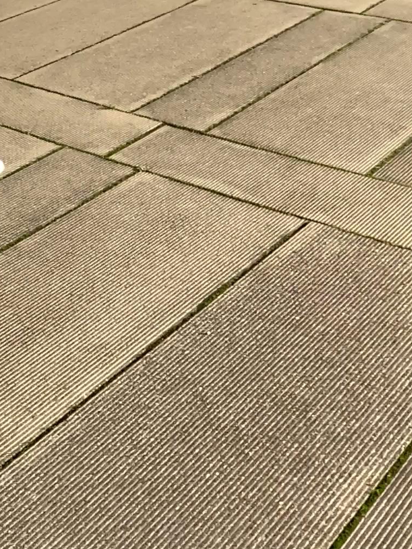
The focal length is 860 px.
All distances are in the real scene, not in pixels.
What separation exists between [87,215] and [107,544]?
1484mm

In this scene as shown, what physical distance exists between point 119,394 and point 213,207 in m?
1.04

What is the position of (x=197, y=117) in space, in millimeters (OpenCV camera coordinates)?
(-39, -663, 3702)

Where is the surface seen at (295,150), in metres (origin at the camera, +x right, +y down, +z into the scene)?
(0.34, -0.48, 3.40)

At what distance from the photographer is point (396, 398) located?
7.04ft

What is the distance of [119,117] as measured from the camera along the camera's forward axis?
3.73 metres

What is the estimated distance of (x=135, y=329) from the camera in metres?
2.43

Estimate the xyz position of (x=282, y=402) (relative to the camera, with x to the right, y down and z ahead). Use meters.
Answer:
(0.19, 0.32, 2.14)

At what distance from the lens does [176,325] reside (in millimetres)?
2437

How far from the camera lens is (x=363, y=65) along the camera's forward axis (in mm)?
4188

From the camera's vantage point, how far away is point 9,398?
2.18 metres

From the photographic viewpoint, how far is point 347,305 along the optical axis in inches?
98.4

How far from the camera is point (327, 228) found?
114 inches

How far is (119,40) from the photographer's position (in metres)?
4.64
